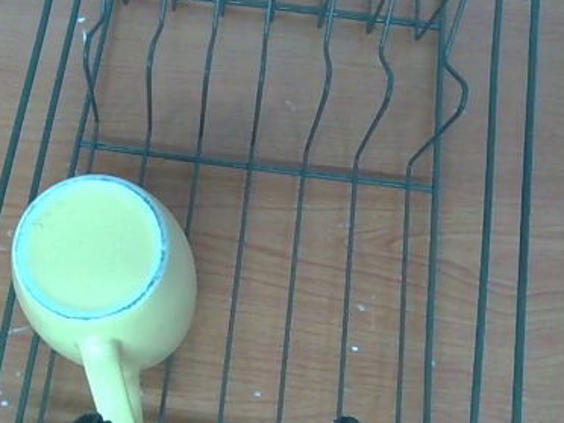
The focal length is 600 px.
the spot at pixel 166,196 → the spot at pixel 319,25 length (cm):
14.7
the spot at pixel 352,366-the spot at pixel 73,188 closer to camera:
spot at pixel 73,188
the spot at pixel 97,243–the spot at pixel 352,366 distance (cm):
17.6
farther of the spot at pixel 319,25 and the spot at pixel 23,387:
spot at pixel 319,25
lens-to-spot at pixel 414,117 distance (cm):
37.5
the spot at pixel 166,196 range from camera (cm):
34.4
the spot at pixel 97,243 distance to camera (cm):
21.2
